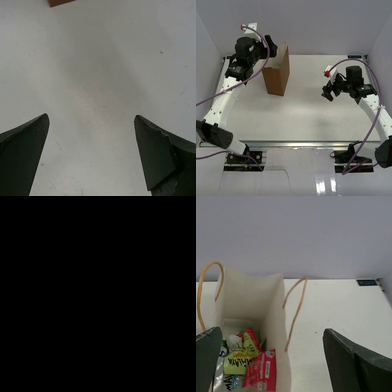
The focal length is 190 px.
the yellow-green packet at (241, 360) offset from gripper (L/R) (mm; positive means left):
78
remaining stroke from the gripper tips to the yellow-green packet at (241, 360) (mm):
96
left or right from the jaws to the red-pink packet at (261, 369):
left
end effector tip to the silver-blue packet at (227, 382) distance (mm):
304
distance, fingertips to the paper bag at (276, 314) (mm):
208
